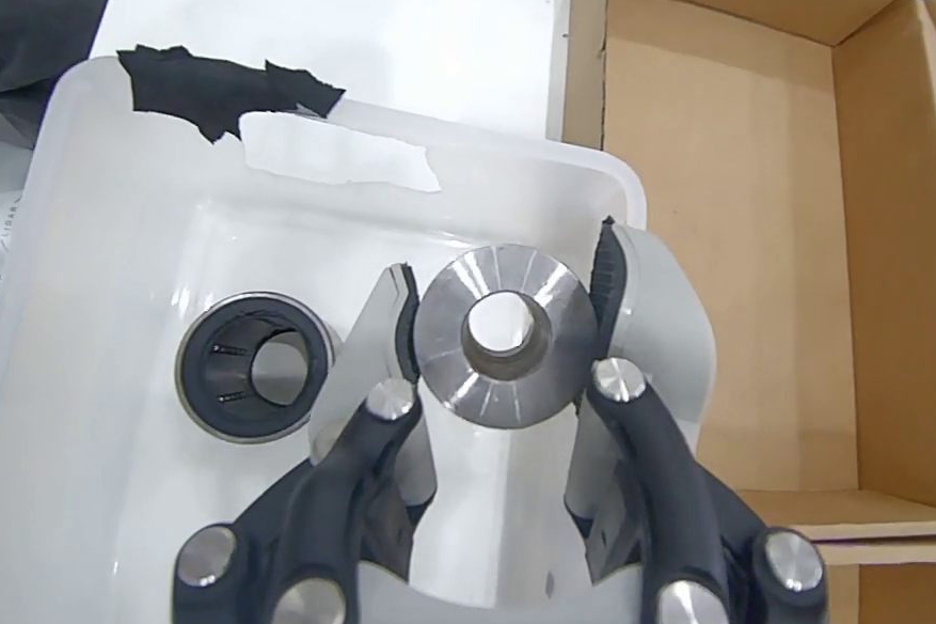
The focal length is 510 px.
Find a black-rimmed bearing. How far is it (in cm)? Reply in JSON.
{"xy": [252, 367], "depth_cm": 18.1}
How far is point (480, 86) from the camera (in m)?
0.293
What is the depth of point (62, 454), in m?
0.179
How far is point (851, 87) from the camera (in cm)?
34.7
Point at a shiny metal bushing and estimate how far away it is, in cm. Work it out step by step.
Pixel: (548, 303)
Edge pixels: (474, 423), (535, 250)
Span in pixels = √((535 − 474)² + (423 − 250)²) = 183 px
True span ≈ 4.0 cm
Depth = focal length × true span ÷ span in pixels = 510 × 4.0 ÷ 183 = 11.1 cm
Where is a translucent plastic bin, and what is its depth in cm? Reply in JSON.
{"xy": [73, 259], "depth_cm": 16.5}
